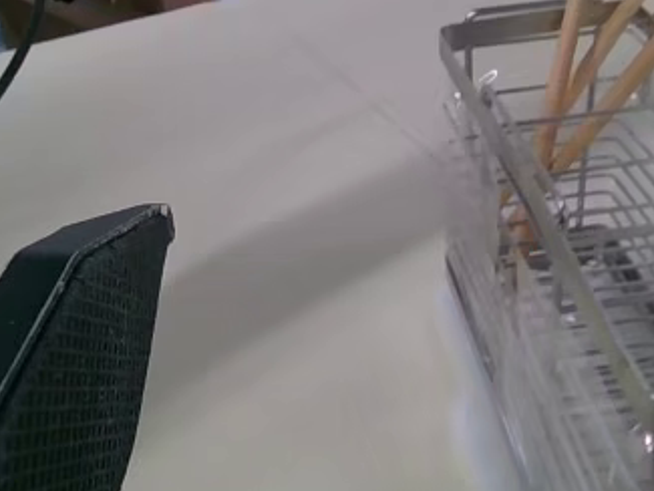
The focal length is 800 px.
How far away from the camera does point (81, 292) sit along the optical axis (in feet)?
0.241

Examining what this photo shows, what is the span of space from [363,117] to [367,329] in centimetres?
21.6

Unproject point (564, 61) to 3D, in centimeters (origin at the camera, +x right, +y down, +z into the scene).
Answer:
(9.7, -7.5, 31.9)

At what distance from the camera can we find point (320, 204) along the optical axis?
47.0 cm

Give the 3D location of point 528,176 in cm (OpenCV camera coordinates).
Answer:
(6.3, -2.2, 24.9)

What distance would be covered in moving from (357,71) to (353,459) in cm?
36.3

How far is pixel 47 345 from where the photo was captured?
67mm

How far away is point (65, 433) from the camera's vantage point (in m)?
0.070

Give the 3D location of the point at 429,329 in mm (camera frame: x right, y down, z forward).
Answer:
(48, 39, 380)

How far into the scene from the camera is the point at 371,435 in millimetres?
335

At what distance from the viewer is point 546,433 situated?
284 millimetres

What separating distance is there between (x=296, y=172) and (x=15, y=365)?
444 mm

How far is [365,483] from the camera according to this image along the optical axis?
31.8cm

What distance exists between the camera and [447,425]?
336mm

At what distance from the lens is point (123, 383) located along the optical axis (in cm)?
8.5

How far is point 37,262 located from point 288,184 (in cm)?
41.9
